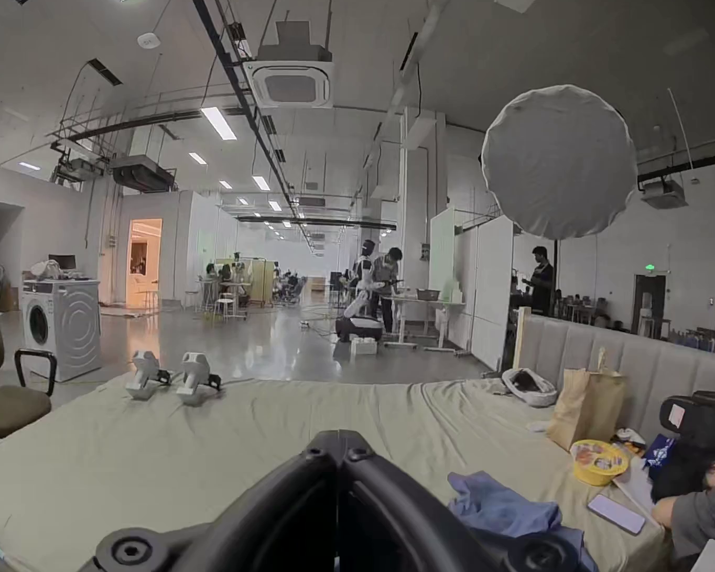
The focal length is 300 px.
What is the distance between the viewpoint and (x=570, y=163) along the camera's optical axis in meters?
1.12

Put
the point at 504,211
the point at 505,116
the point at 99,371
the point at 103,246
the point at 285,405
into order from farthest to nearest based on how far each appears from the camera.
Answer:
the point at 103,246 → the point at 99,371 → the point at 504,211 → the point at 505,116 → the point at 285,405

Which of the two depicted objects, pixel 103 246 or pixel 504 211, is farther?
pixel 103 246

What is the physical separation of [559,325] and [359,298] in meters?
3.46

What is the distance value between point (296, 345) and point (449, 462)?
363.2 cm

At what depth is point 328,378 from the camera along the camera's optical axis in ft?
9.52

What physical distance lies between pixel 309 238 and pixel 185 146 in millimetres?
4296

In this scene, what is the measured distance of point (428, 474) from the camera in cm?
62.7

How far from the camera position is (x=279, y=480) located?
70 millimetres

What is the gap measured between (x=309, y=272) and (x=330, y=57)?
5.47 metres

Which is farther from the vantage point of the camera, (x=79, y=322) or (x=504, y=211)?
(x=79, y=322)

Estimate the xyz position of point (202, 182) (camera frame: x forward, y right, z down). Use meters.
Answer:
(7.069, -4.156, -2.886)

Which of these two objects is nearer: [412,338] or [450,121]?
[412,338]

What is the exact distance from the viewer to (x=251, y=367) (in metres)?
3.00

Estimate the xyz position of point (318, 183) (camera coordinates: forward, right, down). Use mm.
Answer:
(8080, -1074, -2919)

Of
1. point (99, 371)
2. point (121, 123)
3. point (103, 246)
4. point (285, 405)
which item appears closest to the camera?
point (285, 405)

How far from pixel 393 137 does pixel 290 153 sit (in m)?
2.98

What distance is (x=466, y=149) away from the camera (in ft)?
22.27

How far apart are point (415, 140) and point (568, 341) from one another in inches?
189.15

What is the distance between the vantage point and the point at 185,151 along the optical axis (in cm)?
657.3

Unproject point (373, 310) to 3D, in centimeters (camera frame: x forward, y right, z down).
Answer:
(473.3, 25.7, 39.1)

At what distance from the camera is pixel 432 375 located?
308.1 cm

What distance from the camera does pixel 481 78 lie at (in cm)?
458.3
